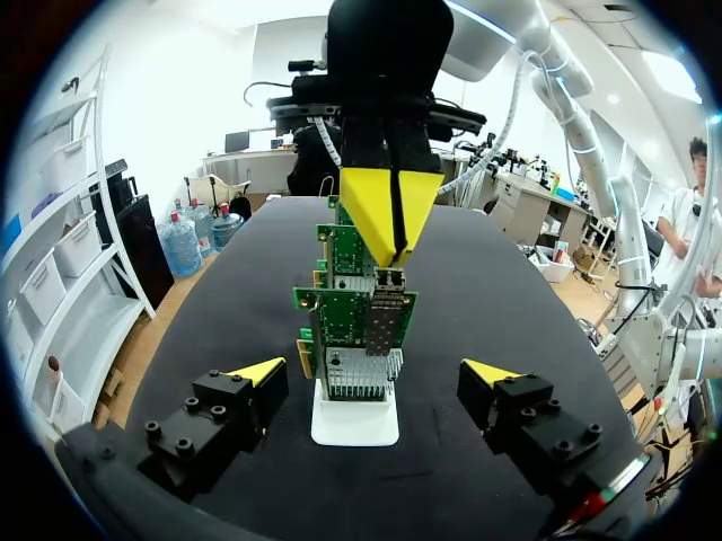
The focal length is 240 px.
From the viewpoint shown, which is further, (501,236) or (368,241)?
(501,236)

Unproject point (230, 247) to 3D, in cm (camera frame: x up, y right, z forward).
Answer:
(5.8, -29.1, 42.3)

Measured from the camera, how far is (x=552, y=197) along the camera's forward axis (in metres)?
1.575

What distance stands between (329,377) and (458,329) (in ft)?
0.691

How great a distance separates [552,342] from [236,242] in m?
0.615

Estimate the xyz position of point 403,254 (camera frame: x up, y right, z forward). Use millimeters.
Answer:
(9, 12, 93)

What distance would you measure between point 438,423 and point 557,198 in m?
2.344

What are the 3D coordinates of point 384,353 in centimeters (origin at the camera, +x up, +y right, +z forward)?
(-4.5, 0.7, 13.2)

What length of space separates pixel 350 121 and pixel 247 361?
0.834 ft

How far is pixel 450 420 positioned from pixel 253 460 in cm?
19.4

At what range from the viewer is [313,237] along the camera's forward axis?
1.566ft

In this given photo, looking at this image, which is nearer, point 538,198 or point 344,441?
point 344,441

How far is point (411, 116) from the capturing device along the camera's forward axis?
0.117 metres

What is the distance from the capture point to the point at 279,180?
2.839 m

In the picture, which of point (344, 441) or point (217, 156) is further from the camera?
point (217, 156)

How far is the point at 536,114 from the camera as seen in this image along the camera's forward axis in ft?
6.751

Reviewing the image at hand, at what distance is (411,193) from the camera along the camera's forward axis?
0.098 meters

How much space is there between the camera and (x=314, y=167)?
1627 mm

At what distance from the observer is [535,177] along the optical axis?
2319 millimetres

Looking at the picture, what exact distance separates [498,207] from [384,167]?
2163 millimetres

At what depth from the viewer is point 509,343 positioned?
0.937 ft

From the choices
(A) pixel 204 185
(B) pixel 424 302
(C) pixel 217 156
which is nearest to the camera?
(B) pixel 424 302

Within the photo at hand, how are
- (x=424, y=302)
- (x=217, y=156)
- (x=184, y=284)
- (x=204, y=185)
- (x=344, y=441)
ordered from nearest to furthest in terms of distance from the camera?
(x=344, y=441), (x=424, y=302), (x=184, y=284), (x=204, y=185), (x=217, y=156)
